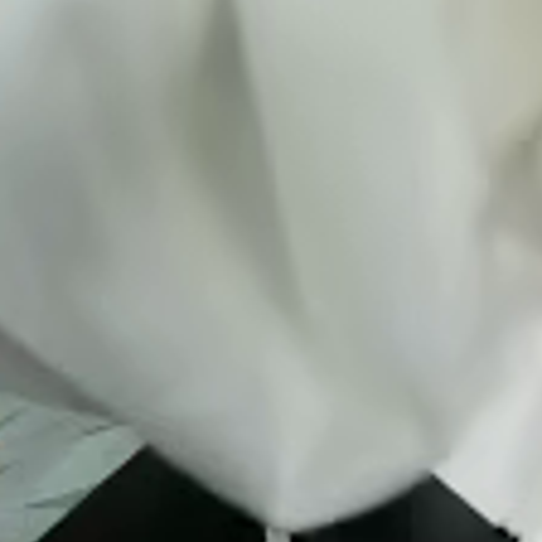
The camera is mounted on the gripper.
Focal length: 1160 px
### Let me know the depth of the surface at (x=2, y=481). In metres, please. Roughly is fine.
Estimated at 0.19 metres.

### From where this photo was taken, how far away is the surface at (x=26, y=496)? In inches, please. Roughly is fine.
It's 8 inches away.

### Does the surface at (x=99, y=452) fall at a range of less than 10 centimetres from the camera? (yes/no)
No.

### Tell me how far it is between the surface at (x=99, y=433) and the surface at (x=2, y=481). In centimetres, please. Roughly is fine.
Close to 2 centimetres.

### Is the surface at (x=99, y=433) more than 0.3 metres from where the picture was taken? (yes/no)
No.

